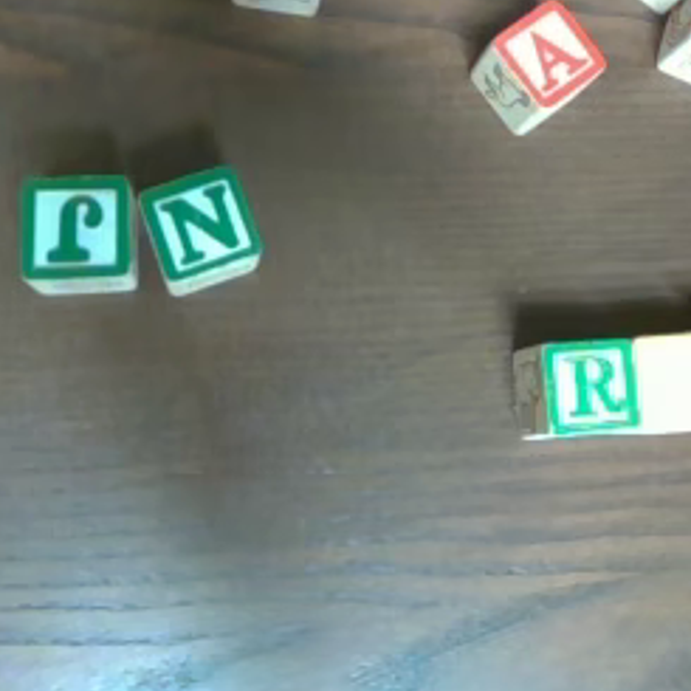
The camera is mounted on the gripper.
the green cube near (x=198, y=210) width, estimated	2.9 cm
